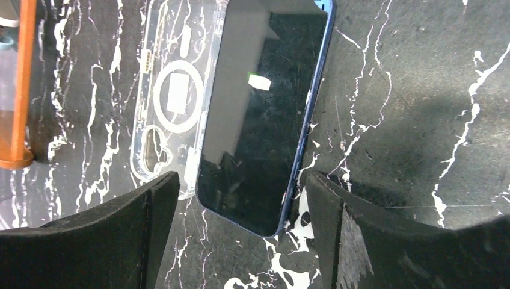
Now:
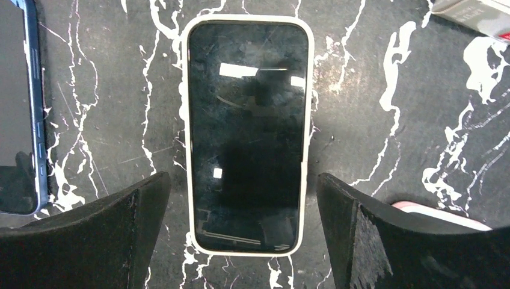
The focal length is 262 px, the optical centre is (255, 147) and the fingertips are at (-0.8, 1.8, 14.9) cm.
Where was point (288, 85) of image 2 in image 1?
out of view
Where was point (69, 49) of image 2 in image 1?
[362, 57]
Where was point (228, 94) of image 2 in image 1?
out of view
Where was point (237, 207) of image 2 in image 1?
out of view
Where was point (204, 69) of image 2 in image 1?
out of view
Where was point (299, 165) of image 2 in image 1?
out of view
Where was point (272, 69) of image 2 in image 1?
out of view
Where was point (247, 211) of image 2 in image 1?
out of view
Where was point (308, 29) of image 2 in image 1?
out of view
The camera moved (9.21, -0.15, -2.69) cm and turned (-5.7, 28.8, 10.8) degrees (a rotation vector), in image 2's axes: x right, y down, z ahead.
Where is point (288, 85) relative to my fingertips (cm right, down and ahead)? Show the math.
Same point in image 1: out of view, so can't triangulate
Depth by eye: about 15.2 cm
Right of the camera = (x - centre x) * depth / focal length = (288 - 255) * 15.2 / 262 = 1.9 cm
Down from the camera = (y - centre y) * depth / focal length = (85 - 147) * 15.2 / 262 = -3.6 cm
From the fingertips = (right, down, depth) - fingertips = (1.9, -3.6, 15.2) - (-0.8, 1.8, 14.9) = (2.7, -5.4, 0.3) cm
Between the fingers? no
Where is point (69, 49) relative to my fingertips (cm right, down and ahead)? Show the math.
Same point in image 1: (362, 57)
Lens distortion: small
Corrected for the turn = (362, 57) rotated by (5.7, -28.8, -10.8) degrees = (206, 26)
Shift in x = 206 - 69 = 137 px
Pixels from centre = 206 - 255 = -49 px
Depth = (focal length * move right - pixels from centre * move ahead) / shift = (262 * 9.21 - (-49) * (-2.69)) / 137 = (2413.02 - 131.81) / 137 = 2281.21 / 137 = 16.7 cm
Right of the camera: about -12.1 cm
Down from the camera: about -6.3 cm
From the fingertips = (right, down, depth) - fingertips = (-12.1, -6.3, 16.7) - (-0.8, 1.8, 14.9) = (-11.3, -8.1, 1.8) cm
Between the fingers? no
